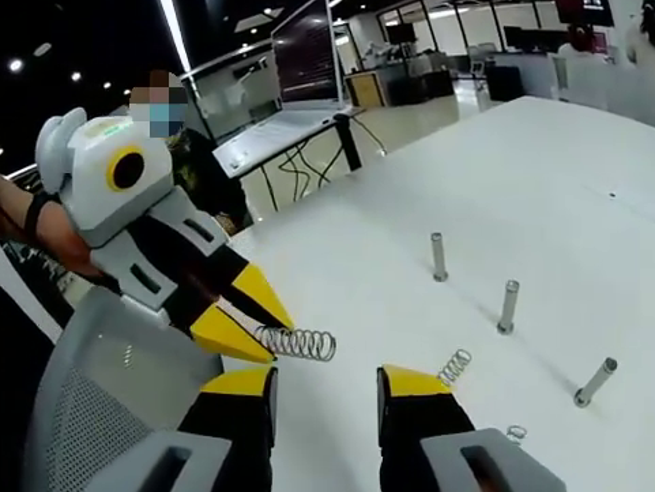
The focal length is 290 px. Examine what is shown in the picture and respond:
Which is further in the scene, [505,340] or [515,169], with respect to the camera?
[515,169]

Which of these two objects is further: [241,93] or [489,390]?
[241,93]

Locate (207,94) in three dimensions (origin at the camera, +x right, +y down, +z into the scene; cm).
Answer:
(-246.9, -313.7, 501.8)

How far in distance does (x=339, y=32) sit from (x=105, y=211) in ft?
21.026

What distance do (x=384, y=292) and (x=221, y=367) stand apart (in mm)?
215

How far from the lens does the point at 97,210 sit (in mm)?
124

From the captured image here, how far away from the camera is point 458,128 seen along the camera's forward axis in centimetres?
67.9

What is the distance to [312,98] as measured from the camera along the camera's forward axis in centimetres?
57.2

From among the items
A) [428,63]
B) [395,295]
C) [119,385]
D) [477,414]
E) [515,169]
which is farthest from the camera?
[428,63]

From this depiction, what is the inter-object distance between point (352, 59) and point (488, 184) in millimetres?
5887

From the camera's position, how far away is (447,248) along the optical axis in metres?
0.338

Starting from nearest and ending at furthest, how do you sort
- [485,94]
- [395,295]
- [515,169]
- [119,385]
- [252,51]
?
[119,385], [395,295], [515,169], [485,94], [252,51]

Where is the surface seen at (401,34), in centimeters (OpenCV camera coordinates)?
(128.8, -363.2, 388.0)

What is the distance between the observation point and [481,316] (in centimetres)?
24.5

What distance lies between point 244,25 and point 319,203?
19.200 feet

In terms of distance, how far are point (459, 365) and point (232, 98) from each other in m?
6.197

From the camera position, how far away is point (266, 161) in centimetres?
47.6

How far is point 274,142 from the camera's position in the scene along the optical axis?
1.666 feet

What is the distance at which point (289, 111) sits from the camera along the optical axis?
2.308 ft

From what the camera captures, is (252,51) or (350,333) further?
(252,51)

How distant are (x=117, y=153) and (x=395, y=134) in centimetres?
345.2

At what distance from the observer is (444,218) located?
0.389 meters

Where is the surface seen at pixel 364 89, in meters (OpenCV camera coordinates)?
(0.665, -2.781, 4.566)
